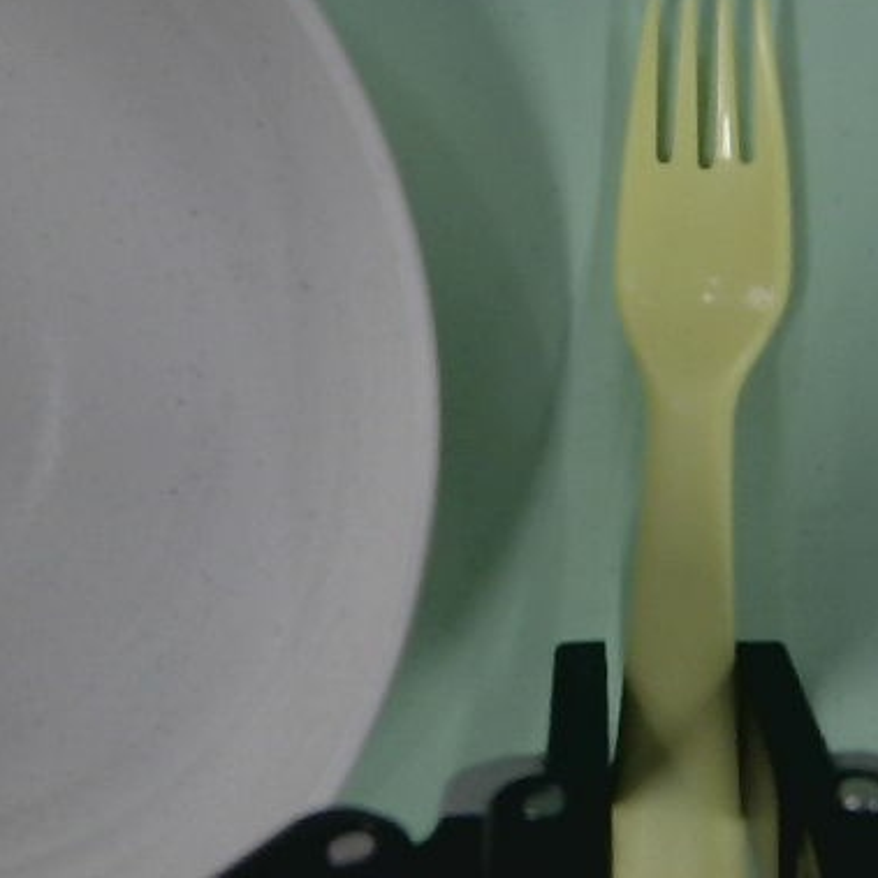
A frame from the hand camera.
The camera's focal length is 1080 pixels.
- fingertip distance (the fork) (cm): 7.5
